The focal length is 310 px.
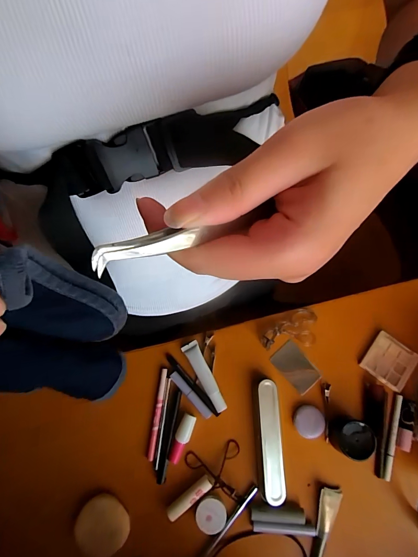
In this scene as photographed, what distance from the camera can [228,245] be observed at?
0.13m

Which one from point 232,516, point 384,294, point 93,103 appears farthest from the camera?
point 384,294

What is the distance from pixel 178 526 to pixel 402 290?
511 mm

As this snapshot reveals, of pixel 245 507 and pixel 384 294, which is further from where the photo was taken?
pixel 384 294

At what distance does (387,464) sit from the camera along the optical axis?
0.46 metres

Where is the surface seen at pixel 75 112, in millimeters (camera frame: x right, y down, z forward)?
(-88, -110, 203)

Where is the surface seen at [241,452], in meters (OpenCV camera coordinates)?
(0.049, 0.266, 0.471)

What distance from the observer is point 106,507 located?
0.44 meters

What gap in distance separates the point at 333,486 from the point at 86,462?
376 millimetres

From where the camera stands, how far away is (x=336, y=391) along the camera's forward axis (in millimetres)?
488

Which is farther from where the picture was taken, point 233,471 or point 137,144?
point 233,471

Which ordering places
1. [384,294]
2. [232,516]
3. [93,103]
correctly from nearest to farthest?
[93,103] < [232,516] < [384,294]

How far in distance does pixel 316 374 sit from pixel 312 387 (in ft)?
0.07

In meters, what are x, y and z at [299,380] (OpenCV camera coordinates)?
(0.150, 0.169, 0.511)

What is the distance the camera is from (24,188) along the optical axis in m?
0.27

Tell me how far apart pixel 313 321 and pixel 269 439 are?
198 mm

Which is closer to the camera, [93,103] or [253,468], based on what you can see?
[93,103]

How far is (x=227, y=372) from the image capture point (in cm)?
50.2

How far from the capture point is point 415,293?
52.9cm

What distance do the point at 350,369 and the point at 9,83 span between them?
54.4 cm

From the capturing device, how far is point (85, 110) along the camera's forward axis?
20.4 centimetres

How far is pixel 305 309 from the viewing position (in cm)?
53.0

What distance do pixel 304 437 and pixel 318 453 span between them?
3.8cm
